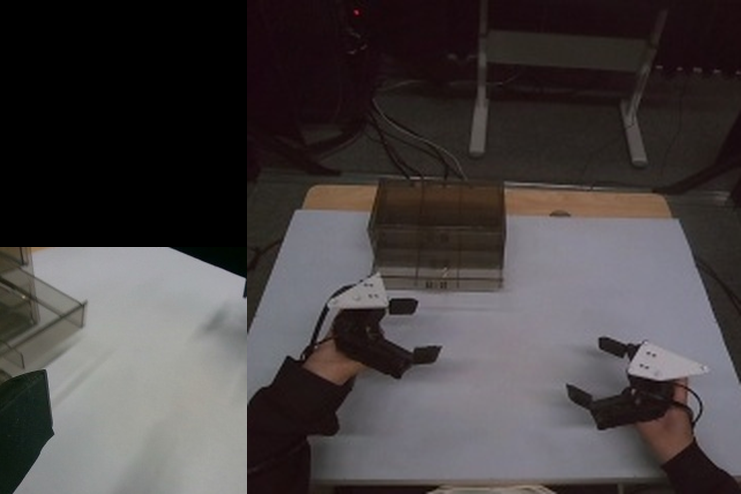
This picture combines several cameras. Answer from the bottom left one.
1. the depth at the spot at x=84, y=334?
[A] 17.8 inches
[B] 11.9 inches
B
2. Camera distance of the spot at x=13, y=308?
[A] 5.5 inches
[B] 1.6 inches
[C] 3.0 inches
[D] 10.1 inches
D
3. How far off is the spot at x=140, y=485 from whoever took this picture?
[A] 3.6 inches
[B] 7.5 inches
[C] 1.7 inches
B
